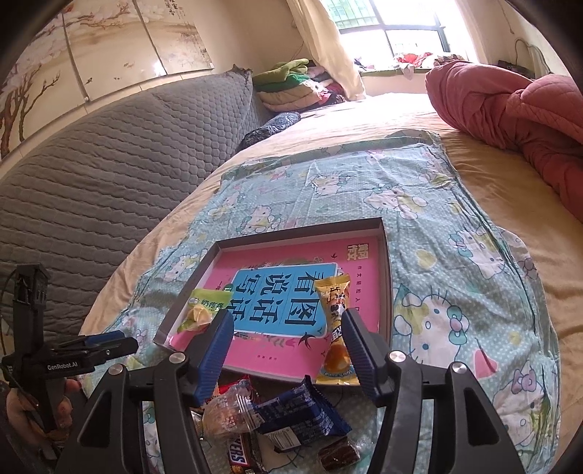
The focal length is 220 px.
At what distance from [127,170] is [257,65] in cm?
183.1

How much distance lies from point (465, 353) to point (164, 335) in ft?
1.250

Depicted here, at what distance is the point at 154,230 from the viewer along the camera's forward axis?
635mm

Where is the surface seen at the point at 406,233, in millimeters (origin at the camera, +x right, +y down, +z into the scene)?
(171, -32, 295)

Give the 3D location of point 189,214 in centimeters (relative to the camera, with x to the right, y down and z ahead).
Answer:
(-31.4, -13.0, 65.2)

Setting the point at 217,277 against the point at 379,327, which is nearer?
the point at 379,327

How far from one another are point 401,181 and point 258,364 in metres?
0.412

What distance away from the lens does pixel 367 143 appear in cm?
56.0

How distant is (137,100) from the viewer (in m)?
0.637

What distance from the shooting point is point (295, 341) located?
0.232 m

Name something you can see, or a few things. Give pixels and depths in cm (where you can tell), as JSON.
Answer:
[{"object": "brown cake", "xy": [338, 453]}, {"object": "blue packet", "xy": [299, 412], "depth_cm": 14.2}, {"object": "green snack packet", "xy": [204, 310], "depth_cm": 29.0}, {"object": "rolled red quilt", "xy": [510, 106]}, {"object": "yellow packet", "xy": [333, 328], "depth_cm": 19.3}, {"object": "clear-wrapped pastry", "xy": [226, 412]}]

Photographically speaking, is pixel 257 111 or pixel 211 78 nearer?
pixel 211 78

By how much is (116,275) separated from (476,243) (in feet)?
2.759

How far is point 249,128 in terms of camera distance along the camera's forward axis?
1.298m

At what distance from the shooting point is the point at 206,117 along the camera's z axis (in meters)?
0.991

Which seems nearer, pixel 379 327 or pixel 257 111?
pixel 379 327

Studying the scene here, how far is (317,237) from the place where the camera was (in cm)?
34.4

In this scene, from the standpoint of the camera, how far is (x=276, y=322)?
0.262m
